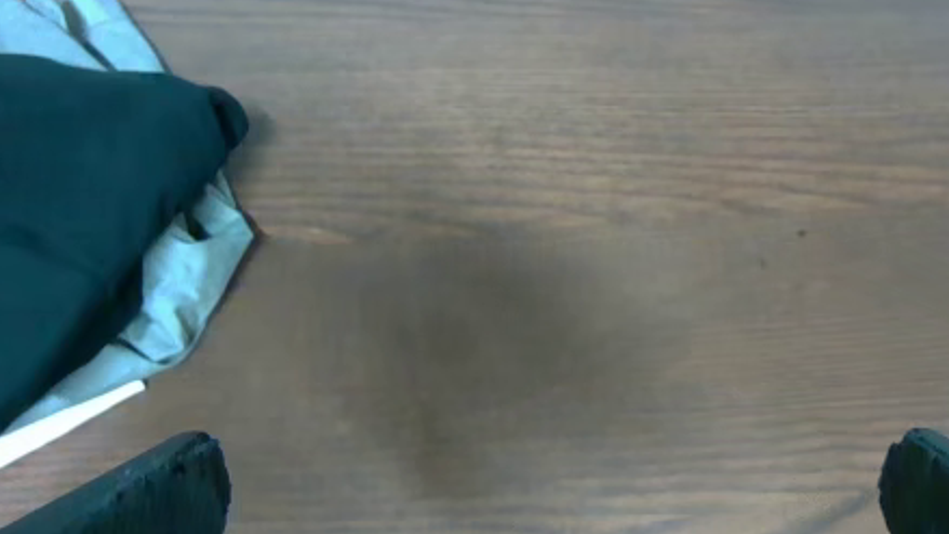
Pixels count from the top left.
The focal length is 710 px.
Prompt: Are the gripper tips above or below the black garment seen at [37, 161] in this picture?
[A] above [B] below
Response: B

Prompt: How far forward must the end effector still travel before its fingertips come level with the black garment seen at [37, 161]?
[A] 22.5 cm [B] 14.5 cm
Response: A

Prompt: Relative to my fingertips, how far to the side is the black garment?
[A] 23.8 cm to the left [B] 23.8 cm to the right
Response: A

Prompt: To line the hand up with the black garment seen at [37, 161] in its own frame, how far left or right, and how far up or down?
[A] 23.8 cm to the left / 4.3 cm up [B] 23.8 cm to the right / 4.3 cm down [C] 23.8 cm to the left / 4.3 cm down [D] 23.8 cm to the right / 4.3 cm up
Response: C

